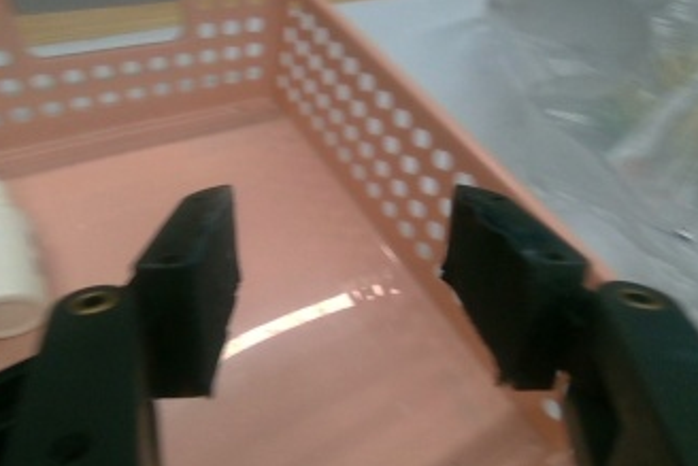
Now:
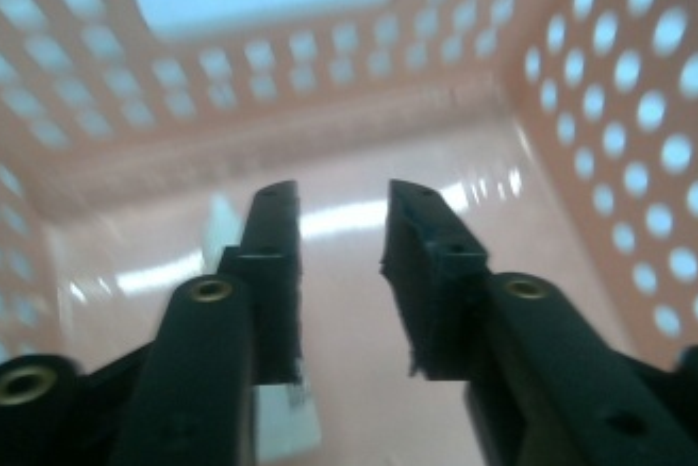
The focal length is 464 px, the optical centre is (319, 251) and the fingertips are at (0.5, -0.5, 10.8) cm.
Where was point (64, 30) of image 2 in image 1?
out of view
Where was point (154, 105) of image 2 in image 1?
[34, 107]
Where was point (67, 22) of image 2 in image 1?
out of view
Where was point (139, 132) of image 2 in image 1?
[20, 130]
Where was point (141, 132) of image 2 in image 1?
[21, 130]
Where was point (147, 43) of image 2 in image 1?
[27, 58]
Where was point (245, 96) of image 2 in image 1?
[98, 105]
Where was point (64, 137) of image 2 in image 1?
out of view
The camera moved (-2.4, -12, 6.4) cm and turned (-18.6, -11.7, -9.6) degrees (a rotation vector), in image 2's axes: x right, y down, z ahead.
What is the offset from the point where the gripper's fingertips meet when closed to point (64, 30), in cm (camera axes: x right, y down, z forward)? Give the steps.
Same point in image 1: out of view, so can't triangulate
Depth ≈ 12.5 cm
Right of the camera = (x - centre x) * depth / focal length = (64 - 319) * 12.5 / 464 = -6.9 cm
Down from the camera = (y - centre y) * depth / focal length = (30 - 251) * 12.5 / 464 = -6.0 cm
Offset = (right, down, depth) - fingertips = (-6.9, -6.0, 12.5) - (0.5, -0.5, 10.8) = (-7.4, -5.5, 1.7) cm
Would closing now pinch that exact spot? no
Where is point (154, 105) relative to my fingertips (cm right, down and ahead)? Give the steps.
Same point in image 1: (34, 107)
Lens distortion: small
Corrected for the turn = (34, 107) rotated by (18.6, 11.7, 9.6) degrees = (155, -102)
Disparity in y = -102 - 105 = -207 px
Pixels from centre = -102 - 251 = -353 px
Depth = (focal length * move down - pixels from centre * move ahead) / disparity = (464 * (-12) - (-353) * 6.4) / (-207) = (-5568 - (-2259.2)) / (-207) = -3308.8 / (-207) = 16.0 cm
Right of the camera = (x - centre x) * depth / focal length = (154 - 319) * 16.0 / 464 = -5.7 cm
Down from the camera = (y - centre y) * depth / focal length = (105 - 251) * 16.0 / 464 = -5.0 cm
Offset = (right, down, depth) - fingertips = (-5.7, -5.0, 16.0) - (0.5, -0.5, 10.8) = (-6.2, -4.5, 5.2) cm
Would closing now pinch that exact spot? no
